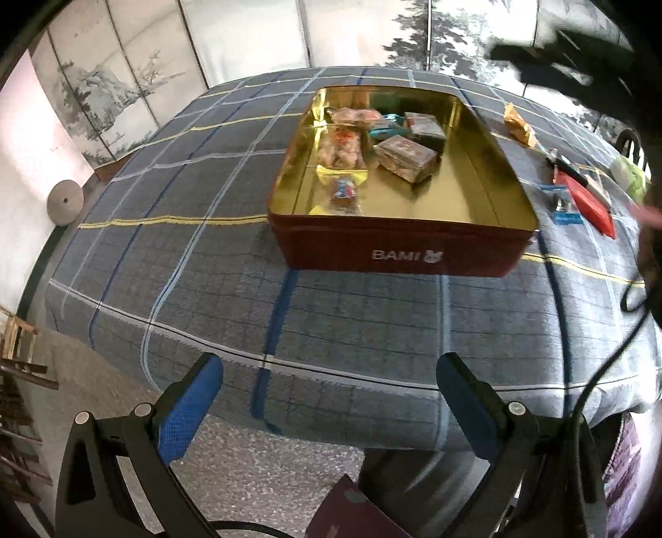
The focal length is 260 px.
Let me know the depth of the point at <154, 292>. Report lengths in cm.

~17.9 cm.

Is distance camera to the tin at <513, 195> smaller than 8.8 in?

Yes.

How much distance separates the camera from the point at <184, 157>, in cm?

~29.3 cm.

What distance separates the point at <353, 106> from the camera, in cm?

~26.6 cm.

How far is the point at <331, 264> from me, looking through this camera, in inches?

~6.5 in.

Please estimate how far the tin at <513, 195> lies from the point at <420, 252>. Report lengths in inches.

~3.8 in.

